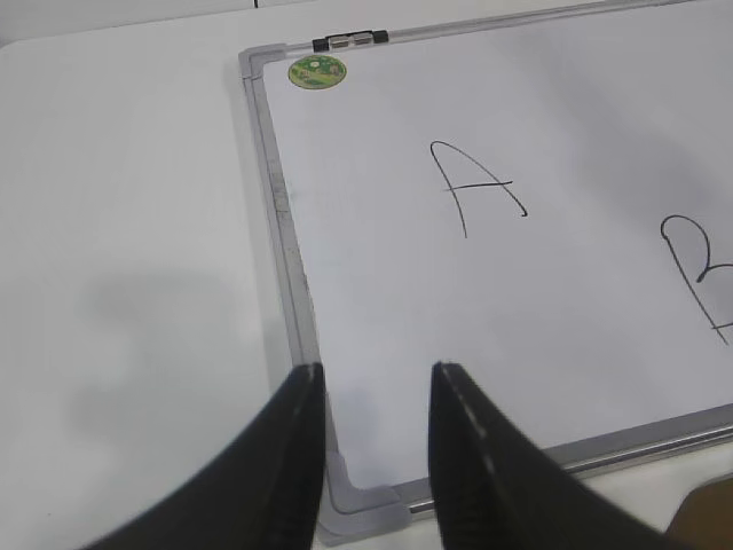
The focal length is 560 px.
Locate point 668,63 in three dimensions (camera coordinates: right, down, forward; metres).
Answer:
(0.296, -0.189, 0.557)

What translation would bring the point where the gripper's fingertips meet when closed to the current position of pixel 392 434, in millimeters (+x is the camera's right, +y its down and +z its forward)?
(12, 66, 199)

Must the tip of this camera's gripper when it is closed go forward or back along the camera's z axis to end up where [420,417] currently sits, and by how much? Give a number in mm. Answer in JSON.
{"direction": "forward", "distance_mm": 206}

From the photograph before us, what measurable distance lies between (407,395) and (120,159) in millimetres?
311

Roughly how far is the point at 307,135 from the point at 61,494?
31.7cm

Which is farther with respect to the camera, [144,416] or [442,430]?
[144,416]

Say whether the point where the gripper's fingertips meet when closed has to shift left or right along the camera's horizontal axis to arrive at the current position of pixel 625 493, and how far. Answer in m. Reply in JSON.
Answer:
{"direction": "right", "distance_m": 0.134}

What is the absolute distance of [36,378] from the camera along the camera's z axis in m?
0.343

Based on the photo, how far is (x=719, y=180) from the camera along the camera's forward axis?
452 mm

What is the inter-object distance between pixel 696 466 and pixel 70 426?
1.145 feet

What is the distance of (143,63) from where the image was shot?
56.1cm

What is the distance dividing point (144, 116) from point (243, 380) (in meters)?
0.289

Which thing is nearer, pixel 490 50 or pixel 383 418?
pixel 383 418

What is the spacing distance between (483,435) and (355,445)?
0.242m

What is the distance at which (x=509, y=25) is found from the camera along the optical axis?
23.78 inches

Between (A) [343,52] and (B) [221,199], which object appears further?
(A) [343,52]

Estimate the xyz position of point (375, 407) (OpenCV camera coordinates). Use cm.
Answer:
(0.5, 8.8, 33.0)

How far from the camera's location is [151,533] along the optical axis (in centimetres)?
6.3

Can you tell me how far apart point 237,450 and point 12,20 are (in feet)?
2.185

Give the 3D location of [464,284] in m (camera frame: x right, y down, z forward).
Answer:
(0.067, 0.020, 0.387)

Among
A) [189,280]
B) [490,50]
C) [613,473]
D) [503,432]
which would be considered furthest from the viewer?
[490,50]

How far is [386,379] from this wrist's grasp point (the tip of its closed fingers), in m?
0.225

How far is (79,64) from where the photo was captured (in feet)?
1.837

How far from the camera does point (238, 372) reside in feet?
1.134

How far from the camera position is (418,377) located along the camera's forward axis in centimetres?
34.2

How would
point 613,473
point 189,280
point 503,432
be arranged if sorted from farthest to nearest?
point 189,280 → point 613,473 → point 503,432

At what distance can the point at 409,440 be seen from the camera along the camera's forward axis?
1.041ft
